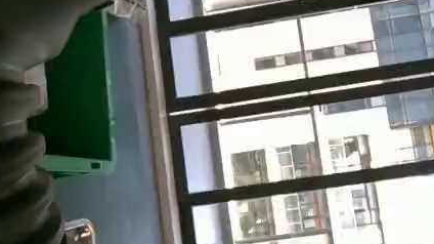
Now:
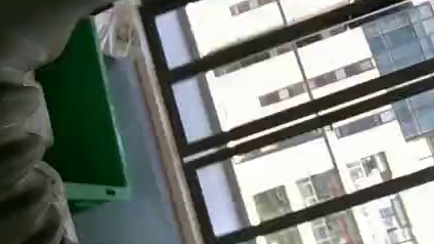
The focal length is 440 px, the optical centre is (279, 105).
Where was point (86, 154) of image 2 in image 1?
[75, 117]
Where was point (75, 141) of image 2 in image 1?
[66, 104]
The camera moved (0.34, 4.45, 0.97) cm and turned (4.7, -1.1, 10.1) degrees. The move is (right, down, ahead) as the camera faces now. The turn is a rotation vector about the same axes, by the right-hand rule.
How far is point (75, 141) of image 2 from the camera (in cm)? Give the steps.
In image 1: (66, 104)
Lens distortion: small
With the camera's turn undone = (66, 104) rotated by (-4.7, 1.1, -10.1) degrees = (81, 176)
Disparity in y = 176 - 141 = 35 px
Pixels from centre = 176 - 105 = 71 px
Depth = (focal length * move down - pixels from centre * move ahead) / disparity = (440 * 4.45 - 71 * 0.97) / 35 = (1958 - 68.87) / 35 = 1889.13 / 35 = 54.0 cm
